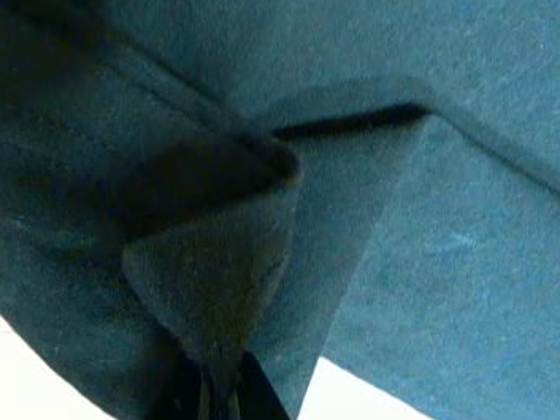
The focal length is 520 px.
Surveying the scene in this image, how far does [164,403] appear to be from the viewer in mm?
70

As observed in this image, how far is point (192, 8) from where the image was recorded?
0.346 feet

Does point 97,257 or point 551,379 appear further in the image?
point 551,379

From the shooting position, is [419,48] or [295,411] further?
[295,411]

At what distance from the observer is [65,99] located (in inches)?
4.25

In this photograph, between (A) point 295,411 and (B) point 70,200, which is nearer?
(B) point 70,200

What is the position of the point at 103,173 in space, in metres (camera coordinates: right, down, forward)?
(-0.043, -0.009, 0.121)

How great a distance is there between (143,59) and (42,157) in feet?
0.111

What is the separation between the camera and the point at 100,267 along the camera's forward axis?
135 mm

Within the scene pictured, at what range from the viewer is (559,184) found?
0.149 m

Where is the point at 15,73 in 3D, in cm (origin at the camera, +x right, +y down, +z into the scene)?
(-5.6, -2.9, 10.2)

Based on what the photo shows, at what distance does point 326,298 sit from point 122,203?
6.8cm

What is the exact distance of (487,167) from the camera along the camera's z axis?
0.141 m

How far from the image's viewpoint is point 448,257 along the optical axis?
157 mm

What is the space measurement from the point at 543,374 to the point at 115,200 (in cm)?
16.2

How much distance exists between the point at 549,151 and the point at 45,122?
0.126 meters

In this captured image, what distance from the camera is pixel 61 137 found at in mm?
113

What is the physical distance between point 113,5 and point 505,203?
11.4 centimetres

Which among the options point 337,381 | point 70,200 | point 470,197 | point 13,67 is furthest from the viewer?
point 337,381

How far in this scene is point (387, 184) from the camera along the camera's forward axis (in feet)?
0.451

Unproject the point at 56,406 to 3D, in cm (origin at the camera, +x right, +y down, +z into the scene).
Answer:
(-8.0, 7.0, 17.7)

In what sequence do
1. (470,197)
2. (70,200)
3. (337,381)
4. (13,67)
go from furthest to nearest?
(337,381)
(470,197)
(70,200)
(13,67)

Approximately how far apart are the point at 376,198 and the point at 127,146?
0.066 metres
